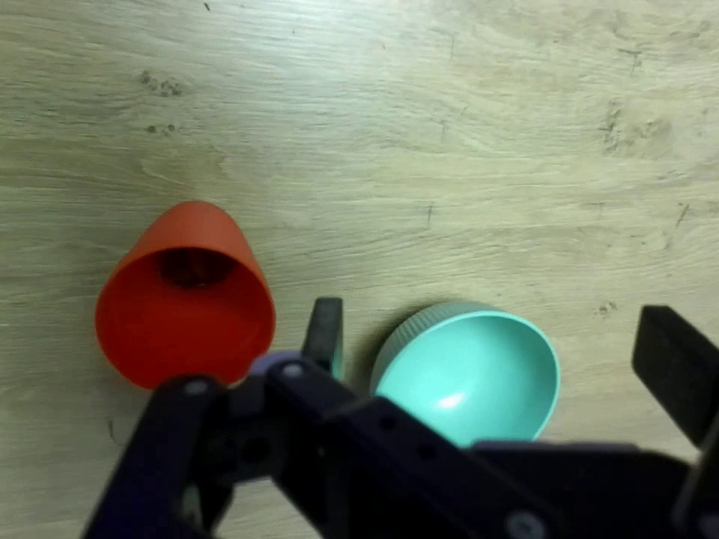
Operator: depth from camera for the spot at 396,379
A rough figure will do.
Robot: Approx. 46 centimetres.
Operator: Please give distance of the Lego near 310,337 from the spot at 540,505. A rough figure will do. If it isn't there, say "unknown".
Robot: unknown
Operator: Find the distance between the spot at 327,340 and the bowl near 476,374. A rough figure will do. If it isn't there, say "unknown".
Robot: Approx. 37 centimetres.
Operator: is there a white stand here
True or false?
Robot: False.
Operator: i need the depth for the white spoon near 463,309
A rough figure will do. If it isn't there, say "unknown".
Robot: unknown
